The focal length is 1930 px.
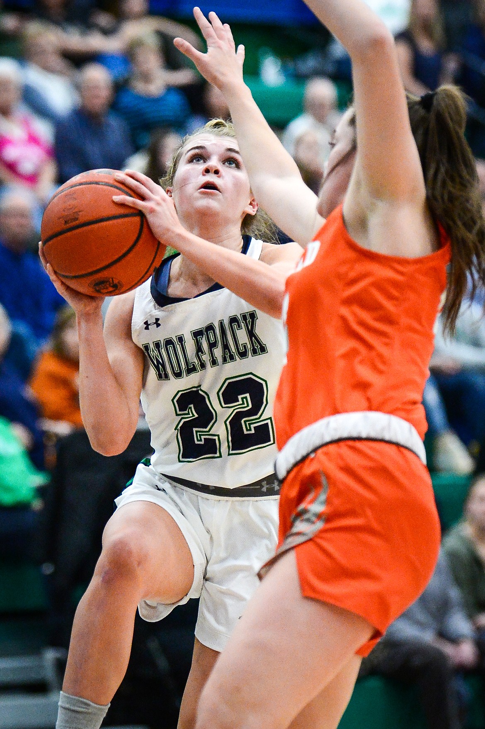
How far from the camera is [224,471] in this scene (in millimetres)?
6547

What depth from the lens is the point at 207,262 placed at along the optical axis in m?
5.34

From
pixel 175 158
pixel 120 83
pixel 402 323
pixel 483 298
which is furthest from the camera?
pixel 120 83

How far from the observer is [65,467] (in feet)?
34.5

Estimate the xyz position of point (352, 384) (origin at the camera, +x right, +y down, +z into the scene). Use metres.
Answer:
(0.26, 0.05, 4.57)

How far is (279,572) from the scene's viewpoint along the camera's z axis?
4457 mm

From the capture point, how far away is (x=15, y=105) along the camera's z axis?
16687 mm

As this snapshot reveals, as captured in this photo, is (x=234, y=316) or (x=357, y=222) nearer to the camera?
(x=357, y=222)

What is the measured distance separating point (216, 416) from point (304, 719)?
1.83 meters

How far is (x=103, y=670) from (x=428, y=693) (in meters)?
6.20

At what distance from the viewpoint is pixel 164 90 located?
19422 mm

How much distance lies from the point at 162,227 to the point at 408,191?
1217 millimetres

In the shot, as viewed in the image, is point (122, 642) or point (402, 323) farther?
point (122, 642)

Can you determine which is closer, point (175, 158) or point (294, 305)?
point (294, 305)

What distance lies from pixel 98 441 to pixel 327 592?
2171 millimetres

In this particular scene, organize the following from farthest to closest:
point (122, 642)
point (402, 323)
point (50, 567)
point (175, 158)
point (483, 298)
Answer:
point (483, 298)
point (50, 567)
point (175, 158)
point (122, 642)
point (402, 323)

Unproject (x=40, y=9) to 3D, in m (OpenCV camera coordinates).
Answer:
(-2.15, -3.78, 20.50)

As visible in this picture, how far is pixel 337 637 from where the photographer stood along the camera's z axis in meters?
4.33

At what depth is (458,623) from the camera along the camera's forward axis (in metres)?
12.3

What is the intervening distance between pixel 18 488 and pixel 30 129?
19.7ft

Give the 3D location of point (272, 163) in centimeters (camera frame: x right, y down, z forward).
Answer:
(9, -62, 591)

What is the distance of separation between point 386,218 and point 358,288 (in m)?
0.18

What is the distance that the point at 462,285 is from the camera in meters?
4.91
